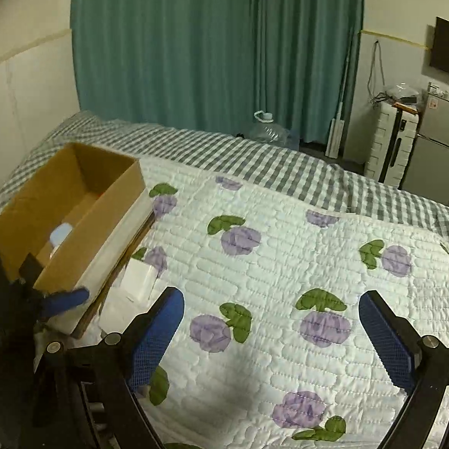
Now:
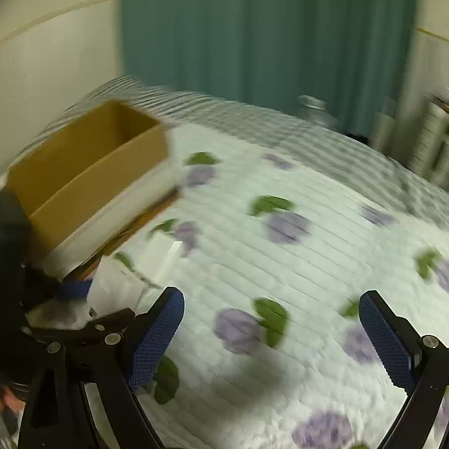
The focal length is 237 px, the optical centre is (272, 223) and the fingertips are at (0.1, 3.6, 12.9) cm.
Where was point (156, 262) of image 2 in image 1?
[137, 285]
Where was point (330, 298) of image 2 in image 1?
[286, 296]
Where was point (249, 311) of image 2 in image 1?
[217, 315]
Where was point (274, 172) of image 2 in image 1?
[226, 193]
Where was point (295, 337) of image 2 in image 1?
[259, 332]
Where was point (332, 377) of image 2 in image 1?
[297, 361]
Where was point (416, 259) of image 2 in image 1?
[361, 251]
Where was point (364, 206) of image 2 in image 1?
[307, 211]
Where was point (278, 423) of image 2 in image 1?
[257, 407]
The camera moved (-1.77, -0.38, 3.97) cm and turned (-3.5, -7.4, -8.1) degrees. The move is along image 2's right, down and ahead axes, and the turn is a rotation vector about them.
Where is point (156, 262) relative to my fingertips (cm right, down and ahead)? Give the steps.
In image 1: (137, 285)
Lens distortion: too large to triangulate
Estimated depth ≈ 22.2 cm
Right of the camera ≈ -12.0 cm
Down from the camera ≈ 4.0 cm
Offset = (right, down, depth) - fingertips = (-12.0, 4.0, 22.2) - (0.1, 3.6, 12.9) = (-12.1, 0.4, 9.3) cm
Would closing now pinch that exact spot? no
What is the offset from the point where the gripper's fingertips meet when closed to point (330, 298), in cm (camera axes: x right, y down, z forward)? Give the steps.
In image 1: (286, 296)
Lens distortion: too large to triangulate
Estimated depth ≈ 20.7 cm
Right of the camera ≈ 5.4 cm
Down from the camera ≈ 6.9 cm
Offset = (right, down, depth) - fingertips = (5.4, 6.9, 20.7) - (0.1, 3.6, 12.9) = (5.3, 3.3, 7.8) cm
Would closing now pinch that exact spot? no
